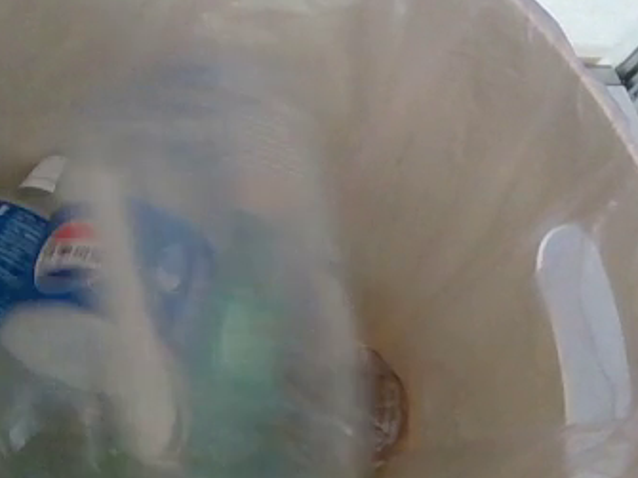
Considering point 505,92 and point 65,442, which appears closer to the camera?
point 65,442

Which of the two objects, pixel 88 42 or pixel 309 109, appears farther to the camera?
pixel 309 109

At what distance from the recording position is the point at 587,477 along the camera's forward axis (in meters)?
0.200

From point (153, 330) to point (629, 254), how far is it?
0.143 meters

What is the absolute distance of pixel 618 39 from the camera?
75.4 cm

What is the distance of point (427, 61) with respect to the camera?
0.839 feet

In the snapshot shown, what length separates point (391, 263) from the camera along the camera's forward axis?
1.003ft

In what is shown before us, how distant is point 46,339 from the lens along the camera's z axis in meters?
0.232

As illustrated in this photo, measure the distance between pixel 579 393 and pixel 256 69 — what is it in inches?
6.45

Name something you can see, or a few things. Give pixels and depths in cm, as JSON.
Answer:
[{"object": "bin", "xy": [528, 128], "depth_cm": 24.1}]

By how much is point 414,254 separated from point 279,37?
0.095 meters

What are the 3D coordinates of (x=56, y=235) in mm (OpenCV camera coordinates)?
(-86, -1, 255)

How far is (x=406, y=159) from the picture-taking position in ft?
0.920

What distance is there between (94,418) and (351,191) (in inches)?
5.33

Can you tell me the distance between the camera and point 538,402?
9.29 inches

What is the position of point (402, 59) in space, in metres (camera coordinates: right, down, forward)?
(0.029, -0.061, 0.260)

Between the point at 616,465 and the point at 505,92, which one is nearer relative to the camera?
the point at 616,465

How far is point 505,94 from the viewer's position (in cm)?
24.3
